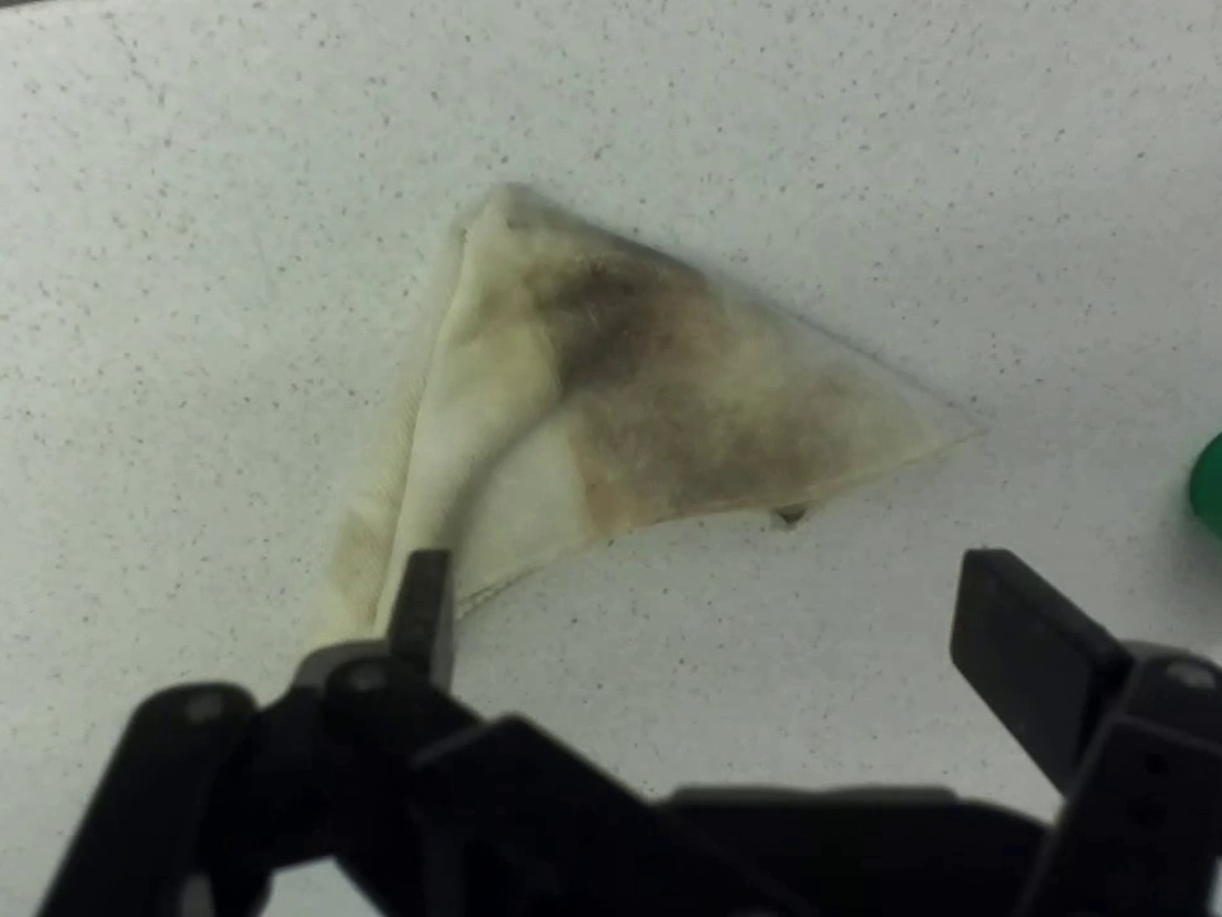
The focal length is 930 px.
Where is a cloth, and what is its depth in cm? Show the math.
Pixel: (625, 403)
Opposite edges: (543, 201), (638, 527)
Apparent size = √((638 − 543)² + (527 − 201)²) = 340 px
Physical size ≈ 11.9 cm
Depth = focal length × physical size / apparent size = 930 × 11.9 / 340 = 32.5 cm
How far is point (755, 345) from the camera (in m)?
0.307
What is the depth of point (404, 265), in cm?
31.7
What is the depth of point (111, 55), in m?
0.284
